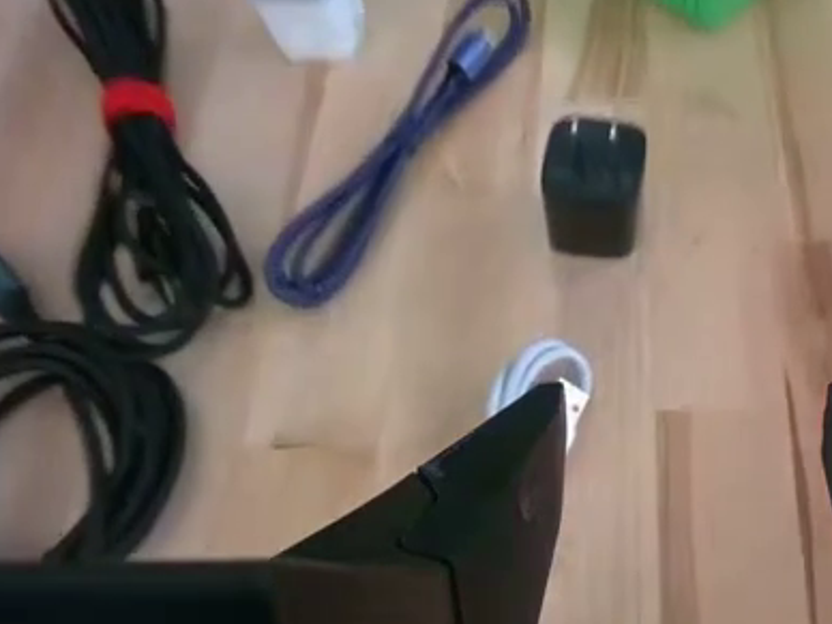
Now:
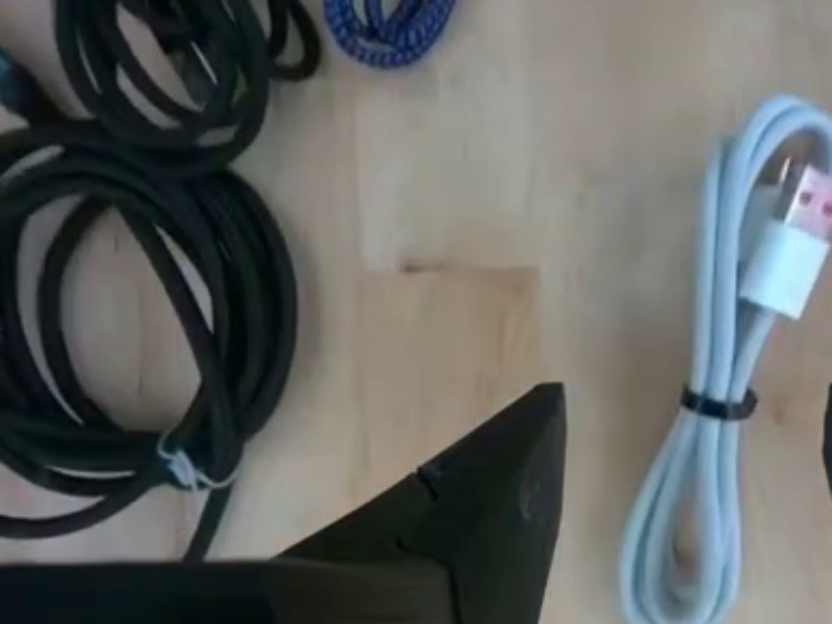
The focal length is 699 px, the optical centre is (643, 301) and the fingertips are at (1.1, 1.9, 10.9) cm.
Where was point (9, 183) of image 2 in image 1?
out of view
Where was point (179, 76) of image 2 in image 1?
[145, 295]
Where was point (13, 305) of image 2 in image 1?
out of view
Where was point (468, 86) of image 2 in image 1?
[350, 327]
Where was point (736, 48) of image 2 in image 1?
[534, 316]
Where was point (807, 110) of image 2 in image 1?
[567, 348]
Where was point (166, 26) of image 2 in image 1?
[151, 263]
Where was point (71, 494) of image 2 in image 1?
out of view
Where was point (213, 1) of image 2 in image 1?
[189, 251]
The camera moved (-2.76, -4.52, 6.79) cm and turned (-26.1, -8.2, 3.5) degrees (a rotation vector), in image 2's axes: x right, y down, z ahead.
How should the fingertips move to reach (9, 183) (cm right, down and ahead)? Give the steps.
In image 1: out of view, so can't triangulate
Depth by eye ~ 16.0 cm
Right of the camera ~ -14.7 cm
Down from the camera ~ -2.7 cm
From the fingertips = (right, down, depth) - fingertips = (-14.7, -2.7, 16.0) - (1.1, 1.9, 10.9) = (-15.8, -4.6, 5.1) cm
Between the fingers? no
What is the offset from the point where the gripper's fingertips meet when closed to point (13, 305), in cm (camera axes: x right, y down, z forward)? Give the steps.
In image 1: out of view, so can't triangulate
Depth by eye ~ 16.7 cm
Right of the camera ~ -15.3 cm
Down from the camera ~ 0.1 cm
From the fingertips = (right, down, depth) - fingertips = (-15.3, 0.1, 16.7) - (1.1, 1.9, 10.9) = (-16.4, -1.8, 5.8) cm
Between the fingers? no
